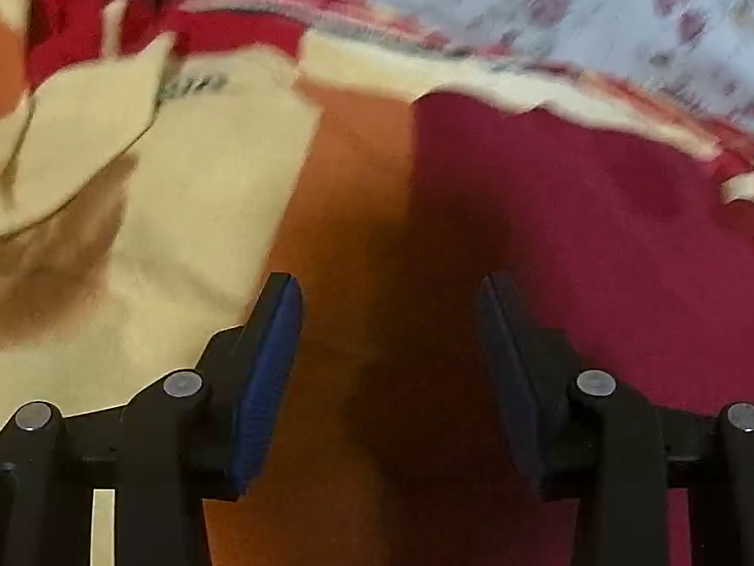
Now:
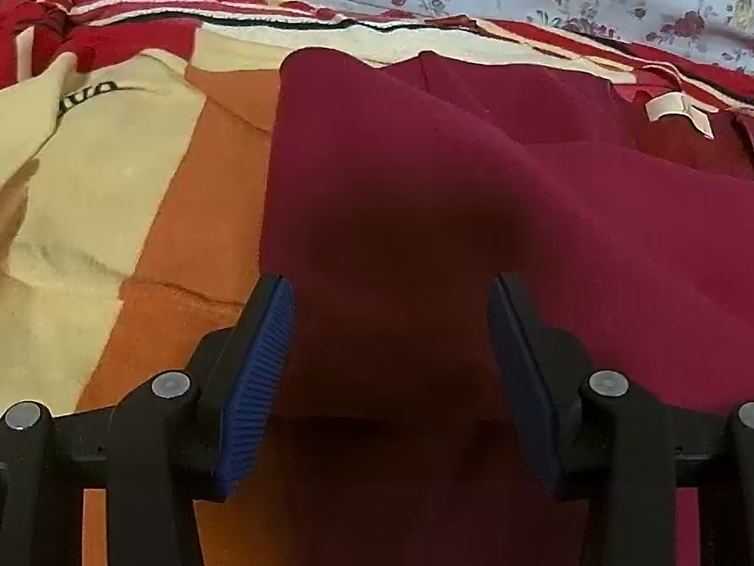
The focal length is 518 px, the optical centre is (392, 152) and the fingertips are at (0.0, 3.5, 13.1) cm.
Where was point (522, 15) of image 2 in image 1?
[622, 73]
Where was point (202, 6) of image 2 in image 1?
[307, 7]
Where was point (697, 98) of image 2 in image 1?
out of view
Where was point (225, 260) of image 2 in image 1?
[349, 298]
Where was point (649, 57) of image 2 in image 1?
[729, 136]
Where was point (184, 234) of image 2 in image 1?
[302, 261]
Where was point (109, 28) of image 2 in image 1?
[206, 14]
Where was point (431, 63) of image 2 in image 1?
[547, 117]
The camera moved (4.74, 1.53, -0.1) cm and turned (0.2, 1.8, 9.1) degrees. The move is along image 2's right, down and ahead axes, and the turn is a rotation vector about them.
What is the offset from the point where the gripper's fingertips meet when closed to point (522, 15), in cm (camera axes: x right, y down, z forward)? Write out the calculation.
Match in image 1: (622, 73)
Lens distortion: too large to triangulate
Depth ≈ 31.5 cm
Right of the camera ≈ 8.3 cm
Down from the camera ≈ -8.7 cm
Offset = (right, down, depth) - fingertips = (8.3, -8.7, 31.5) - (0.0, 3.5, 13.1) = (8.3, -12.2, 18.4) cm
If I closed now, would that point be between the fingertips? no
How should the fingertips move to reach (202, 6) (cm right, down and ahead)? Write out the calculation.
Match in image 1: (307, 7)
Lens distortion: too large to triangulate
Depth ≈ 30.4 cm
Right of the camera ≈ -12.1 cm
Down from the camera ≈ -9.3 cm
Offset = (right, down, depth) - fingertips = (-12.1, -9.3, 30.4) - (0.0, 3.5, 13.1) = (-12.1, -12.8, 17.3) cm
If I closed now, would that point be between the fingertips? no
